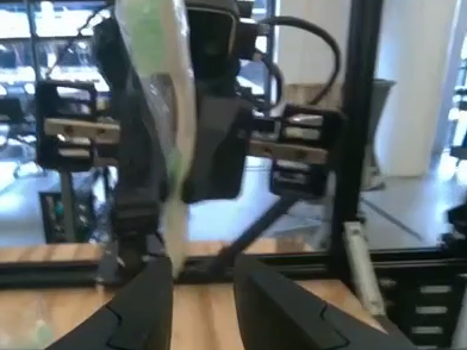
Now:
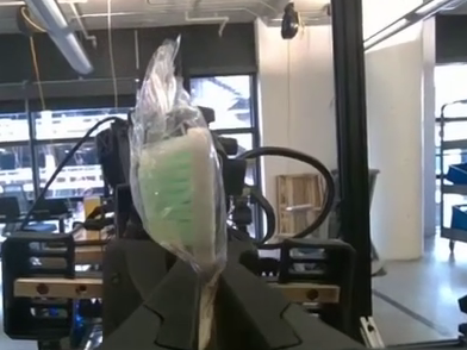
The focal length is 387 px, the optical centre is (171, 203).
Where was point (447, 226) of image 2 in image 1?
[458, 145]
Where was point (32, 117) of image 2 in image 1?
[32, 9]
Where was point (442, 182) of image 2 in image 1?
[462, 98]
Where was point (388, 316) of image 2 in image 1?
[380, 228]
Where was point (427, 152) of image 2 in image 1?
[451, 64]
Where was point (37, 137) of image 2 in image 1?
[38, 33]
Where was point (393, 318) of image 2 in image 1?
[385, 230]
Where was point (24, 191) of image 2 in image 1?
[27, 92]
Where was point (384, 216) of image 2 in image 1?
[394, 131]
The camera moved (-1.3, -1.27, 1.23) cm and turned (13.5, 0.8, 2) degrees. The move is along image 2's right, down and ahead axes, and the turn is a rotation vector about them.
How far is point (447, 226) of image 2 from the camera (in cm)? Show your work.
Match in image 1: (458, 145)
Lens distortion: small
Corrected for the turn = (458, 145) rotated by (-13.5, -0.8, -2) degrees = (446, 227)
Disparity in x = 446 - 447 = -1 px, too small to triangulate
Depth: about 395.7 cm
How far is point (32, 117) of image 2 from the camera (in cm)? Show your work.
Match in image 1: (32, 9)
Lens distortion: small
Corrected for the turn = (32, 9) rotated by (-13.5, -0.8, -2) degrees = (33, 117)
Disparity in x = 33 - 32 = 1 px, too small to triangulate
Depth: about 441.5 cm
